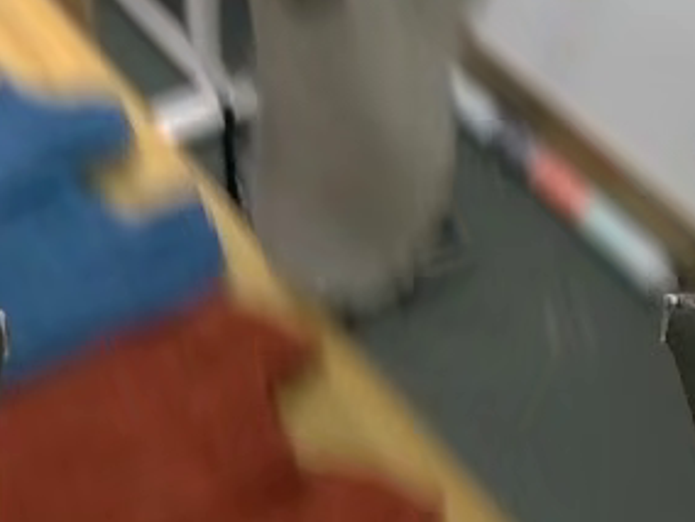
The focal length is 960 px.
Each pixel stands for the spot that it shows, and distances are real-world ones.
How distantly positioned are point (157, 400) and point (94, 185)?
0.12 meters

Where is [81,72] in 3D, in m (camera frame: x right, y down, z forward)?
(-0.129, -0.091, 0.449)

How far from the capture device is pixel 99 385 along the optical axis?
0.34 metres

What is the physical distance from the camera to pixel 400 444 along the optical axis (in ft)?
1.08

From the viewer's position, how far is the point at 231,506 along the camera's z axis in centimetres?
31.2

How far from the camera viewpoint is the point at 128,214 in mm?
397

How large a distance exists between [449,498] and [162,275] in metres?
0.14

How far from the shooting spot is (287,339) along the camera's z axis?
0.36m

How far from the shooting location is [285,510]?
1.022ft

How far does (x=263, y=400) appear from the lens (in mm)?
337

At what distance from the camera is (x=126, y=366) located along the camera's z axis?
1.133 feet

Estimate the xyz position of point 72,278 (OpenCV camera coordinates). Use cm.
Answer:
(-10.9, 0.7, 36.9)

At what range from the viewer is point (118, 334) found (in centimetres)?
35.9

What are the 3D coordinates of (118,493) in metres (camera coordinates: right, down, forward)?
(-0.075, 0.076, 0.308)
